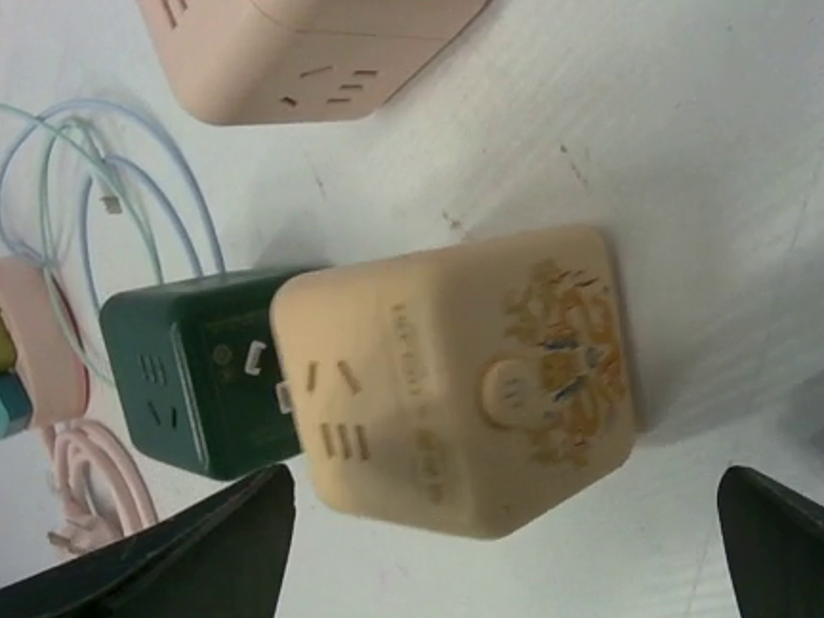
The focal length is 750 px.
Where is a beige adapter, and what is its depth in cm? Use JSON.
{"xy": [275, 21], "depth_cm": 14.3}
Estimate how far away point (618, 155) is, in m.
0.165
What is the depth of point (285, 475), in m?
0.148
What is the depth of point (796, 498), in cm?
12.3
